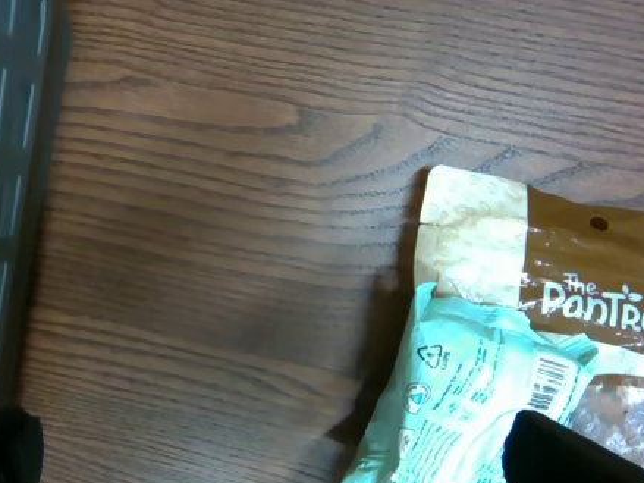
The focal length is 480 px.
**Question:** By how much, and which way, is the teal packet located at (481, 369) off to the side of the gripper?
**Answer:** right by 8.3 cm

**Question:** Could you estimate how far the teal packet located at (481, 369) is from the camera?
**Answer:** about 17.9 cm

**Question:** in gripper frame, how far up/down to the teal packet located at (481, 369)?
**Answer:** down by 4.2 cm

